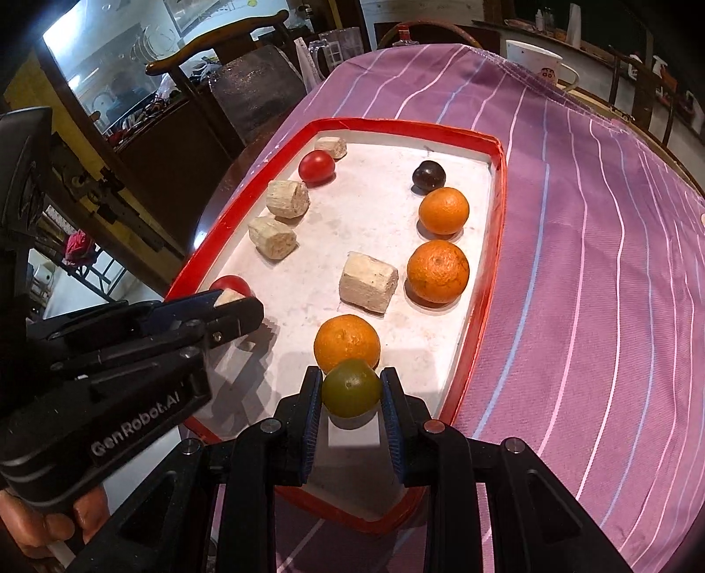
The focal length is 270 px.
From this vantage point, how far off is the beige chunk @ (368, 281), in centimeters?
14.4 cm
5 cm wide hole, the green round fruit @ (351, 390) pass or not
yes
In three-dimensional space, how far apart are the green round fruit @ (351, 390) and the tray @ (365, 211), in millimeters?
144 mm
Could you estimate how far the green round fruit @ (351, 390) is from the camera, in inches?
4.2 in
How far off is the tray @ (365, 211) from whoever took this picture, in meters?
0.203 m
